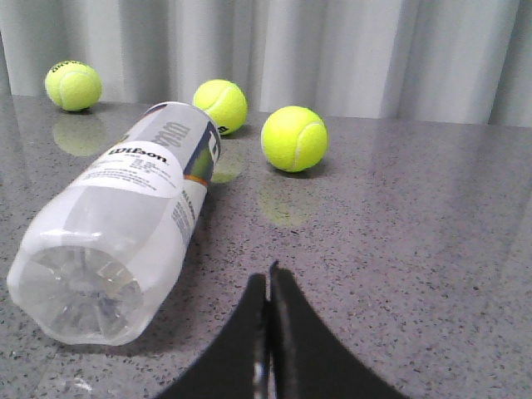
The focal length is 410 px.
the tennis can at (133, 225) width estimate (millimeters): 69
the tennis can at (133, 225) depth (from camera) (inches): 7.6
